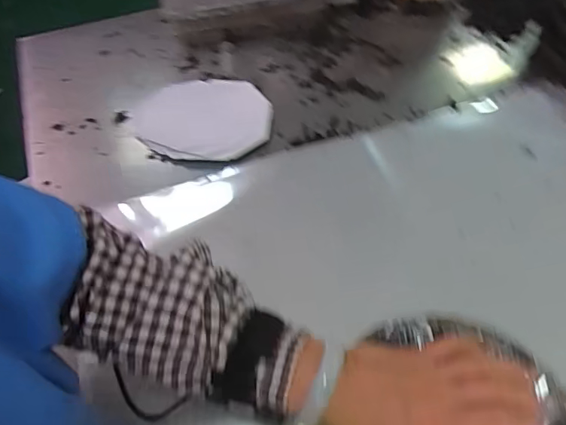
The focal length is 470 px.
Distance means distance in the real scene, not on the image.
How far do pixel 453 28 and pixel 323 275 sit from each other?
48.3cm

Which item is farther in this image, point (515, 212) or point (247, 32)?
point (247, 32)

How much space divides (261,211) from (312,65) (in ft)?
0.90

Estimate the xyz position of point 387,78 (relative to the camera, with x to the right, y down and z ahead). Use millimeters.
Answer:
(162, -207, 729)

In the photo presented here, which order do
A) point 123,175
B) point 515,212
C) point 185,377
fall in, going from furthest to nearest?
point 123,175, point 515,212, point 185,377

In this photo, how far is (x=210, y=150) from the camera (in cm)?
63.9

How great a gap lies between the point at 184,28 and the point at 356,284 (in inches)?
20.28

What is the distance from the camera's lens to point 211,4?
77.1 cm

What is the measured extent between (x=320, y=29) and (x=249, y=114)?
24.1cm

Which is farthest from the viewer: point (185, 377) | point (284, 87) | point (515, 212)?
point (284, 87)

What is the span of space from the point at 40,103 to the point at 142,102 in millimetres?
162

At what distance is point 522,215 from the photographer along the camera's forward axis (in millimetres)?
581

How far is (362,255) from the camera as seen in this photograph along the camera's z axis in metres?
0.64

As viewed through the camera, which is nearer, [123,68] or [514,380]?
[514,380]

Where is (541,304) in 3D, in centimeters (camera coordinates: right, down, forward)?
(30.9, 11.0, 56.3)

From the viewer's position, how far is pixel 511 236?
1.907ft

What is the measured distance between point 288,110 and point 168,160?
0.19 metres

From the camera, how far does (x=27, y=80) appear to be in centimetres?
74.6

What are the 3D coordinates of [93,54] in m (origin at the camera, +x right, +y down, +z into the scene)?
(-0.311, -0.259, 0.775)

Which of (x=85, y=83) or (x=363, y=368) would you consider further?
(x=85, y=83)

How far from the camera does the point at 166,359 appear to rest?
1.163ft

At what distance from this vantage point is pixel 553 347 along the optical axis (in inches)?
21.52

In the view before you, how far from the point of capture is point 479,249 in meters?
0.59
